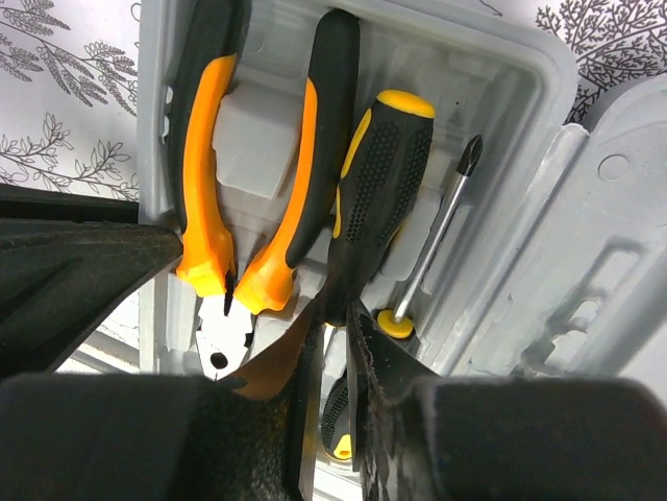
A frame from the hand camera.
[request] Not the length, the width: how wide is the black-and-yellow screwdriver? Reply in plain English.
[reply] I'd say 2.2 centimeters.
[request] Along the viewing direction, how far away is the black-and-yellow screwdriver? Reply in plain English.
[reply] It's 12.2 centimeters away.
